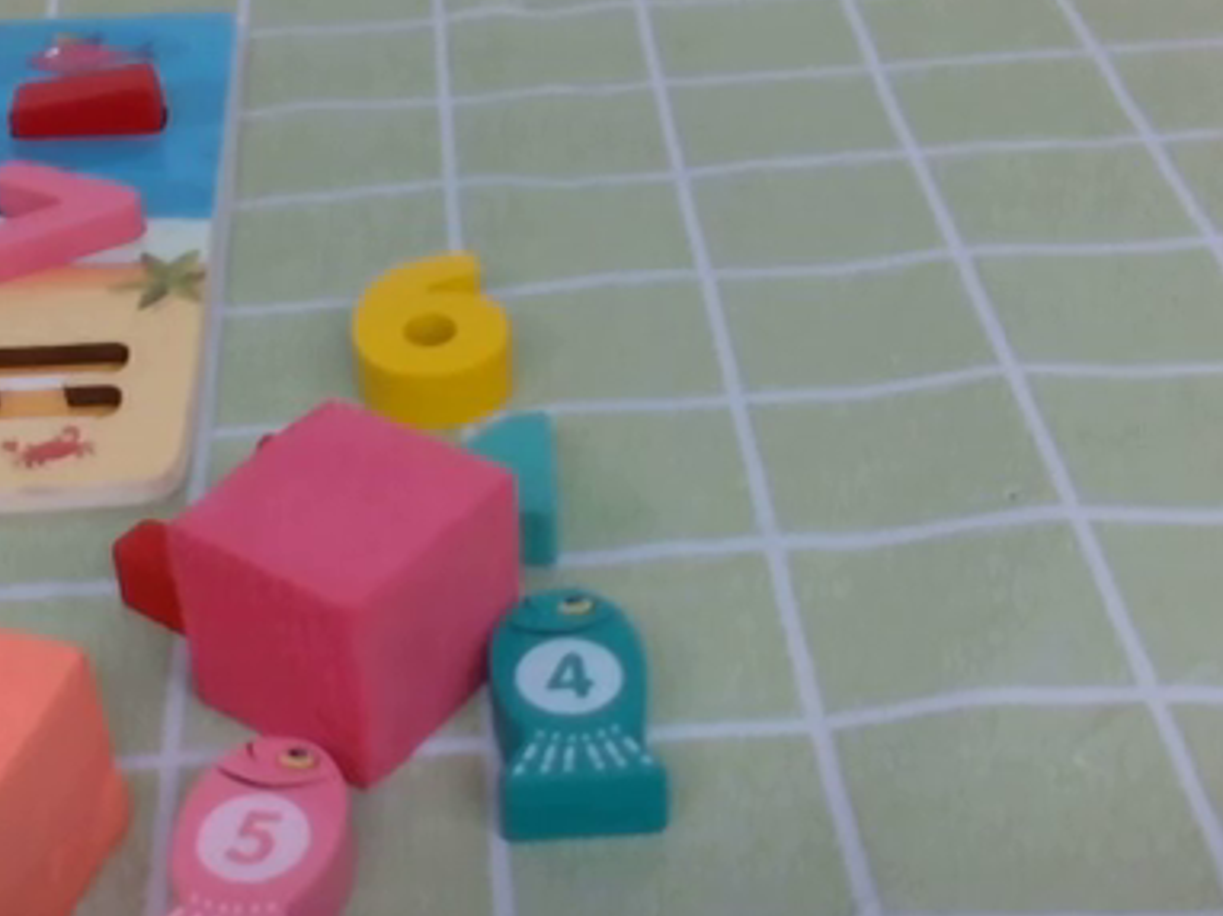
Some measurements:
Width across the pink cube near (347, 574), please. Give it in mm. 50 millimetres
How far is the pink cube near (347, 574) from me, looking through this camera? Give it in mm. 267 millimetres
